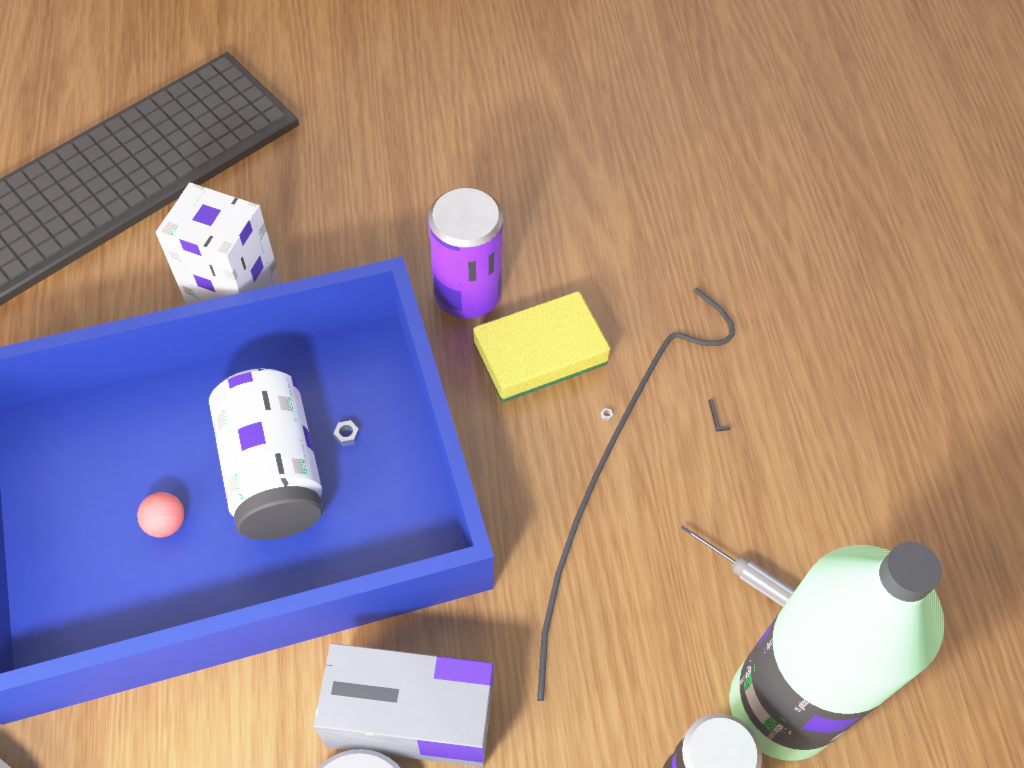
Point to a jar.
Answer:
(266, 454)

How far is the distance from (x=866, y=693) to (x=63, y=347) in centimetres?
70.0

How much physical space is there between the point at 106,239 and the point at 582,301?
47.5 cm

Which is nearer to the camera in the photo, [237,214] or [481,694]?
[481,694]

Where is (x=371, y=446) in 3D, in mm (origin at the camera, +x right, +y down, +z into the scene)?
(-126, 56, 988)

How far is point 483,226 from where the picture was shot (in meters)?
0.964

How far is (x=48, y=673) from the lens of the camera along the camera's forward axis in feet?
2.662

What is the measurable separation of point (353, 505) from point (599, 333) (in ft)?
0.896

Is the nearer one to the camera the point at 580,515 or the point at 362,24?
the point at 580,515

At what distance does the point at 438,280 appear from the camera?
1023mm

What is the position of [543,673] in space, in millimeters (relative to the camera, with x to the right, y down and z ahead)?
(25, 232, 888)

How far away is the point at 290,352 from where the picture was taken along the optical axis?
40.76 inches

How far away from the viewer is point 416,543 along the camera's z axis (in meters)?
0.944

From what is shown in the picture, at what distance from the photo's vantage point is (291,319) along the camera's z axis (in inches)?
39.97

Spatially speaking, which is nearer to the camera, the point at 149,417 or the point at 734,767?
the point at 734,767

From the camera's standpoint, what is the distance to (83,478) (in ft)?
3.175

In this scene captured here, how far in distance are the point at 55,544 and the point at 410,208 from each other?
0.464 meters

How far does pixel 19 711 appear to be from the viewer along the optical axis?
2.793 ft
